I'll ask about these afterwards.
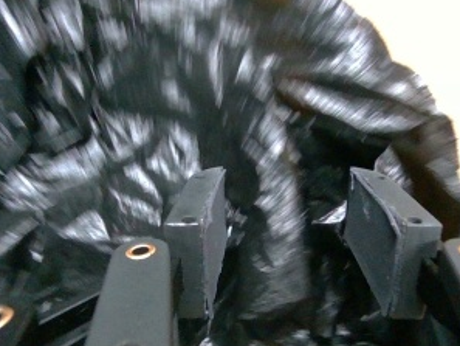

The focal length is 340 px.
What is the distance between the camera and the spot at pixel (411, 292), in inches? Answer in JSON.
{"answer_in": 3}

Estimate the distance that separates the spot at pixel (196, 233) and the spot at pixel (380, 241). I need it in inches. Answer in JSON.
{"answer_in": 2}

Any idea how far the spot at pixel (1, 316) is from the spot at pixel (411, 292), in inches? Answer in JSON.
{"answer_in": 3}

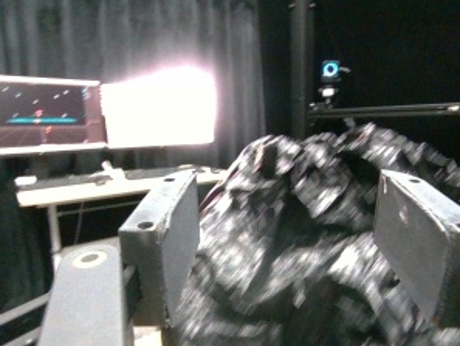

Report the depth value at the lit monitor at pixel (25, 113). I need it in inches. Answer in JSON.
{"answer_in": 64}

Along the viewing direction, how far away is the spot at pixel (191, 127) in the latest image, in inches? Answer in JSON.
{"answer_in": 82}

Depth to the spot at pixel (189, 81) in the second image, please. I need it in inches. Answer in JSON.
{"answer_in": 80}

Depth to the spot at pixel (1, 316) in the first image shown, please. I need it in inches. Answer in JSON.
{"answer_in": 2}

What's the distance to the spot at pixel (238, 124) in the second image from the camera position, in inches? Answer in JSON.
{"answer_in": 94}

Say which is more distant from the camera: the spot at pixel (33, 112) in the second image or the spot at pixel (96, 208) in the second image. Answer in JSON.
{"answer": "spot at pixel (96, 208) in the second image"}

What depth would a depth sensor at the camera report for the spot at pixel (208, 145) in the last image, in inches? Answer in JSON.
{"answer_in": 90}

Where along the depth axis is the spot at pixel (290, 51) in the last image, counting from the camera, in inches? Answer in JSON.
{"answer_in": 62}

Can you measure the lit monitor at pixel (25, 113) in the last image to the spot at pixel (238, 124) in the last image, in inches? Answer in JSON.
{"answer_in": 50}

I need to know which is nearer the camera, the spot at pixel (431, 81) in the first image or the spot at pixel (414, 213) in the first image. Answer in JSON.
{"answer": "spot at pixel (414, 213) in the first image"}

